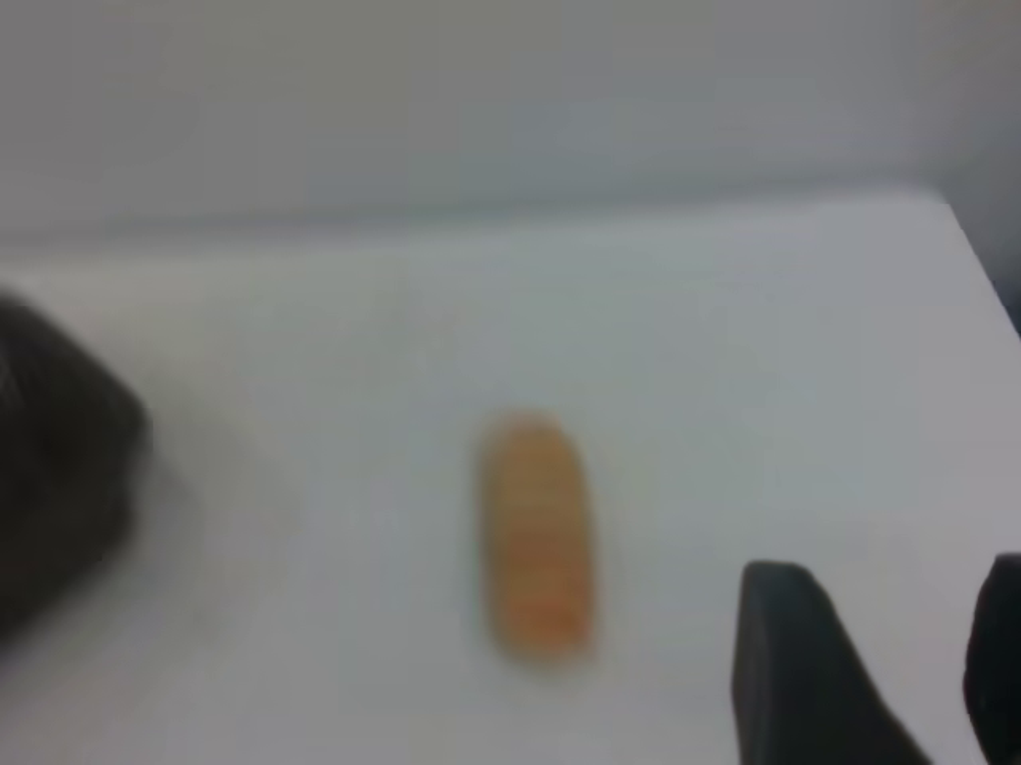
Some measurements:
[INFO] width across the bread (centimetres): 6
[INFO] the bread distance from lens (centimetres): 52
